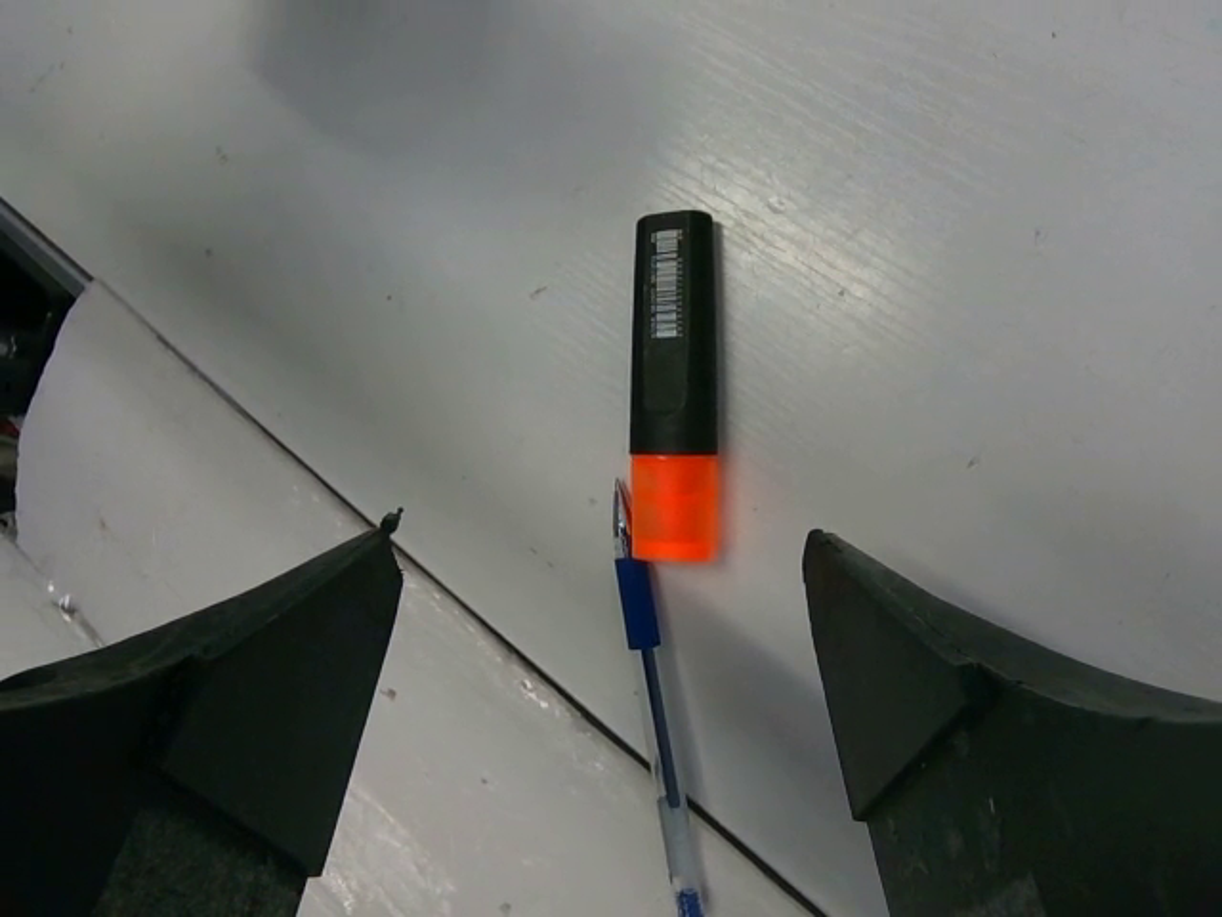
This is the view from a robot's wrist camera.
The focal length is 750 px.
Q: Length of the orange highlighter (longest side)? Give it in centimetres.
A: 10.3
Q: width of the orange highlighter? Give it in centimetres.
A: 2.5
Q: Along the viewing direction, how far away is the blue pen? Give it in centimetres.
A: 23.6
